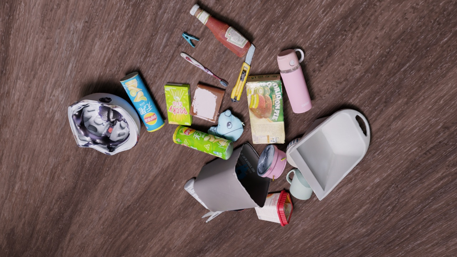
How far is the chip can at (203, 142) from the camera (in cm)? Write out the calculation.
Edges: (174, 132), (232, 151)
True span across the line of sight: about 22.2 cm
Apparent span = sqrt((232 - 174)^2 + (151 - 132)^2) = 61 px
Focal length: about 330 px
Distance = focal length * true span / apparent span = 330 * 22.2 / 61 = 120.1 cm
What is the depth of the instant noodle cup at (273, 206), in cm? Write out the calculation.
Edges: (254, 208), (292, 208)
True span across the line of sight: about 15.2 cm
Apparent span = 292 - 254 = 38 px
Distance = focal length * true span / apparent span = 330 * 15.2 / 38 = 132.0 cm
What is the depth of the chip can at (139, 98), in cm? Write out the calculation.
Edges: (128, 74), (157, 130)
True span across the line of sight: about 22.5 cm
Apparent span = sqrt((157 - 128)^2 + (130 - 74)^2) = 63 px
Distance = focal length * true span / apparent span = 330 * 22.5 / 63 = 117.9 cm
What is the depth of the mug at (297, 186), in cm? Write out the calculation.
Edges: (289, 171), (308, 199)
True span across the line of sight: about 12.8 cm
Apparent span = sqrt((308 - 289)^2 + (199 - 171)^2) = 34 px
Distance = focal length * true span / apparent span = 330 * 12.8 / 34 = 124.2 cm
